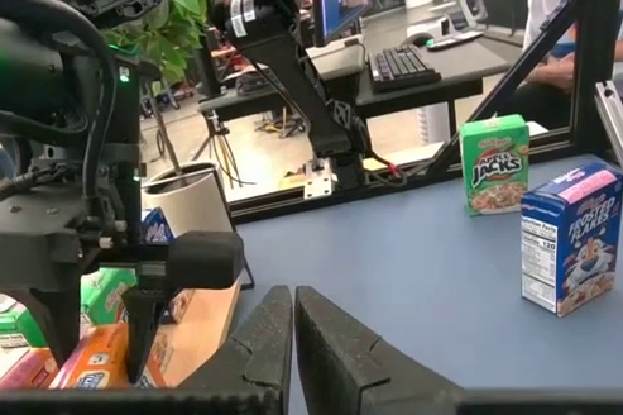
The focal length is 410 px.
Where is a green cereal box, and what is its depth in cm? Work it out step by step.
Position in the image: (494, 138)
Edges: (492, 120), (502, 211)
Size in the image = sqrt((502 - 492)^2 + (211 - 120)^2) = 92 px
Actual size: about 12.4 cm
Depth = focal length * actual size / size in the image = 410 * 12.4 / 92 = 55.3 cm
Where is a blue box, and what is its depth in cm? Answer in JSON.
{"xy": [573, 206], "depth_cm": 33.7}
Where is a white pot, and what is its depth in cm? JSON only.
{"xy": [188, 195], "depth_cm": 59.1}
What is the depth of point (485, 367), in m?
0.36
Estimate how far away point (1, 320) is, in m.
0.35
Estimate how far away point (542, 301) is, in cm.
39.5
